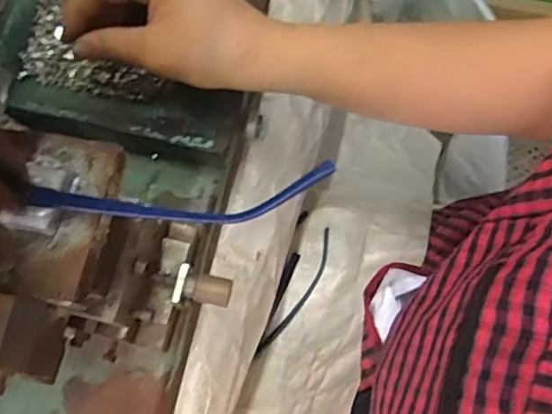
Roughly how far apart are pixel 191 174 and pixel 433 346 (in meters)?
0.220

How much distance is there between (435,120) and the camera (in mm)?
417

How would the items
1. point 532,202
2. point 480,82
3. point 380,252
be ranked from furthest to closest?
point 380,252 → point 480,82 → point 532,202

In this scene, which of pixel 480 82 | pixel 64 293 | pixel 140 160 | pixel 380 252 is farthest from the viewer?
pixel 380 252

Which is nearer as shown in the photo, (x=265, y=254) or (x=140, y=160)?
(x=140, y=160)

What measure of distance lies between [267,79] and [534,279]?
0.661 feet

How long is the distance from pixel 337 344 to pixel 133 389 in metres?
0.212

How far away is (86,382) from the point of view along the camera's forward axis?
391mm

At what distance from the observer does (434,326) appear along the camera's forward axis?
0.330 meters

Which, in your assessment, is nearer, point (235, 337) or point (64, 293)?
point (64, 293)

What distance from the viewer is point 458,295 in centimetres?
32.6

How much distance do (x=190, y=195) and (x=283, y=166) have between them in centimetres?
11.7

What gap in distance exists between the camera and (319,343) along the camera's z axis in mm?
554

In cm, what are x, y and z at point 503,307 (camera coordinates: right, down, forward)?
(11.1, 4.9, 28.2)

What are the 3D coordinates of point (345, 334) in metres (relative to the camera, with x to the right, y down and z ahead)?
(0.065, 0.118, 0.533)

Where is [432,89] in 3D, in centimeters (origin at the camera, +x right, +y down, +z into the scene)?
(10.7, -8.0, 39.4)

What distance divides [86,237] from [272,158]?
281mm

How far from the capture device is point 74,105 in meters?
0.425

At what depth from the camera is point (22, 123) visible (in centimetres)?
42.7

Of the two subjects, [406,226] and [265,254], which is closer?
[265,254]

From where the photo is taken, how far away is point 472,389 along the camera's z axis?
27.4 cm

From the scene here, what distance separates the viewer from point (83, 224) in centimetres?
26.1

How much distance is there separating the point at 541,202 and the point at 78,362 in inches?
12.37
